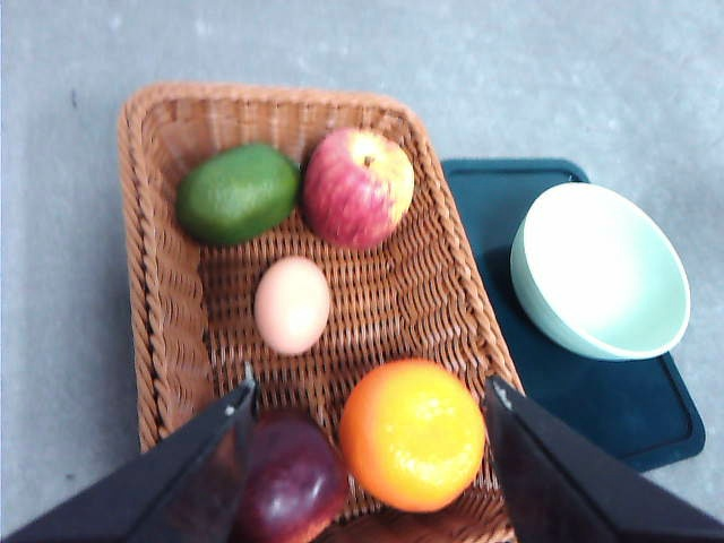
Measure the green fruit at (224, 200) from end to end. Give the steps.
Real size ≈ 7.9 cm
Opposite edges: (180, 223), (296, 165)
Apparent size = √((296 − 180)² + (223 − 165)²) = 130 px
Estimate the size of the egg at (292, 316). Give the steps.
Real size ≈ 5.8 cm
Opposite edges: (292, 257), (292, 354)
Apparent size = 354 − 257 = 97 px
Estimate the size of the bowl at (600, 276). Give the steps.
Real size ≈ 13.5 cm
Opposite edges: (522, 224), (684, 332)
Apparent size = √((684 − 522)² + (332 − 224)²) = 195 px
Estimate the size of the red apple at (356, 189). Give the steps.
Real size ≈ 7.7 cm
Opposite edges: (338, 245), (376, 133)
Apparent size = √((376 − 338)² + (245 − 133)²) = 118 px
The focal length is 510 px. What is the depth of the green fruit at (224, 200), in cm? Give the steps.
Distance = focal length × real size ÷ apparent size = 510 × 7.9 ÷ 130 = 31.0 cm
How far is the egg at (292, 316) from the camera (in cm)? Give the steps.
Distance = focal length × real size ÷ apparent size = 510 × 5.8 ÷ 97 = 30.5 cm
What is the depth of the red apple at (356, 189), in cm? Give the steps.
Distance = focal length × real size ÷ apparent size = 510 × 7.7 ÷ 118 = 33.3 cm
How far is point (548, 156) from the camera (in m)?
0.498
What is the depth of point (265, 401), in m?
0.301
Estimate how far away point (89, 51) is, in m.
0.386
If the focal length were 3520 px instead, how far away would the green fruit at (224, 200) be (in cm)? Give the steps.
Distance = focal length × real size ÷ apparent size = 3520 × 7.9 ÷ 130 = 213.9 cm
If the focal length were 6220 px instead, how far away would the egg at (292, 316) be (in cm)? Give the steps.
Distance = focal length × real size ÷ apparent size = 6220 × 5.8 ÷ 97 = 371.9 cm
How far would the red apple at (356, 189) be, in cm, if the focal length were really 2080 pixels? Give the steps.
Distance = focal length × real size ÷ apparent size = 2080 × 7.7 ÷ 118 = 135.7 cm
